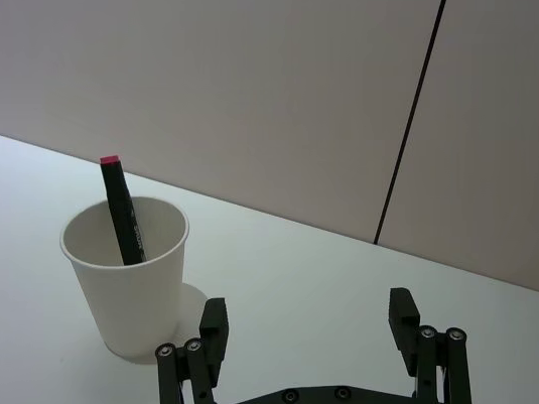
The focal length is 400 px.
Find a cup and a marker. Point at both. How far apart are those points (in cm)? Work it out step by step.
Cup: pixel (134, 299), depth ≈ 28.1 cm
Marker: pixel (121, 206), depth ≈ 31.3 cm
Difference across the image ≈ 6.9 cm
Depth difference = 31.3 - 28.1 = 3.2 cm
Straight-line distance = √(difference across the image² + depth difference²) = √(6.9² + 3.2²) = 7.6 cm
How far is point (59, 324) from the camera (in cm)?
34.8
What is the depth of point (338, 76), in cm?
41.3
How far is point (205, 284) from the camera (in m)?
0.410
